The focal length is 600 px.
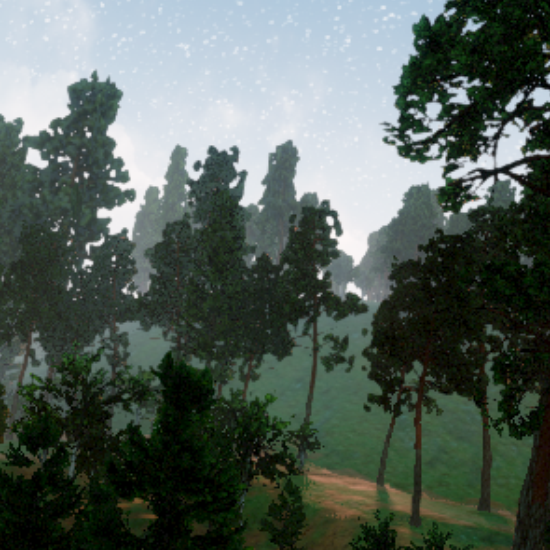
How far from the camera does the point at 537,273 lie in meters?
30.5

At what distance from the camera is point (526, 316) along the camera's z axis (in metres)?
33.0

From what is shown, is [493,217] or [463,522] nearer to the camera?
[463,522]

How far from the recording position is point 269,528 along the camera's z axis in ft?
130

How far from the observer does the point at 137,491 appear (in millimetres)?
17420

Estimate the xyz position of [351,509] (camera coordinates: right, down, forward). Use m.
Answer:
(6.19, 20.32, 51.07)

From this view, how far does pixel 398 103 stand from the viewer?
40380 millimetres

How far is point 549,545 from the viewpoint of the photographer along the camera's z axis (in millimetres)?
40193

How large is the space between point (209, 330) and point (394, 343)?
104 ft

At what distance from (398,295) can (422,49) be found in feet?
110

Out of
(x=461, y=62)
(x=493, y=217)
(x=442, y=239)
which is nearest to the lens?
(x=461, y=62)

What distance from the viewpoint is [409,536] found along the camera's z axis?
4587 cm

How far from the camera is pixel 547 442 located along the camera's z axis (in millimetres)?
28639

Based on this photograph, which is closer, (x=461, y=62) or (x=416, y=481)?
(x=461, y=62)

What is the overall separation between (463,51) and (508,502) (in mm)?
46781

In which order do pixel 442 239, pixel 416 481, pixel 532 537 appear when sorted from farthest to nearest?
1. pixel 442 239
2. pixel 416 481
3. pixel 532 537

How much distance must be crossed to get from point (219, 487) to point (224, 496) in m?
0.42

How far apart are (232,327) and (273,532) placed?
37.4 metres

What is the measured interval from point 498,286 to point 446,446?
2005 inches

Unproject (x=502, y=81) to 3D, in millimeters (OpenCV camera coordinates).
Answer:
(13136, -11312, 39042)

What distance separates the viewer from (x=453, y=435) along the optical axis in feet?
262

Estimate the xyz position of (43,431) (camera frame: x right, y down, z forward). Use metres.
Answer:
(-9.06, 6.16, 21.77)

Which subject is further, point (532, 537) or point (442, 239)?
point (442, 239)
